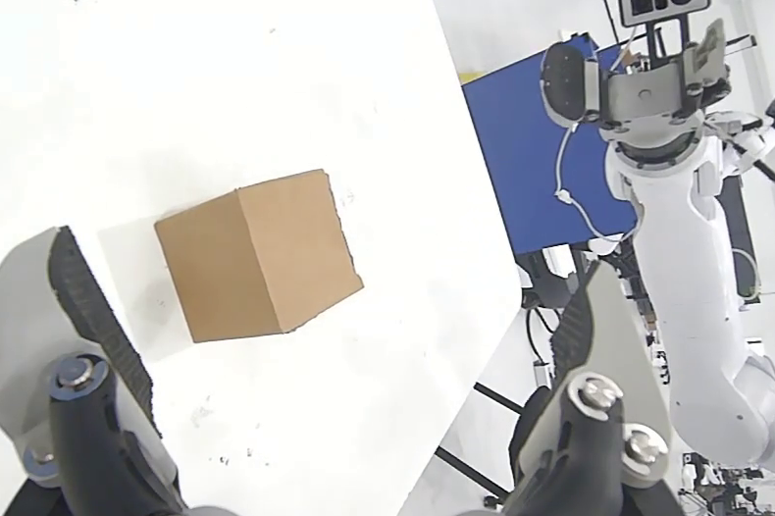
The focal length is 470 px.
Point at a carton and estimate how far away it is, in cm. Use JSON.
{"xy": [261, 267], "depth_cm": 25.6}
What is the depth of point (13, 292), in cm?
8.8
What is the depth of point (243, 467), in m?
0.308
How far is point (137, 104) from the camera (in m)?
0.298
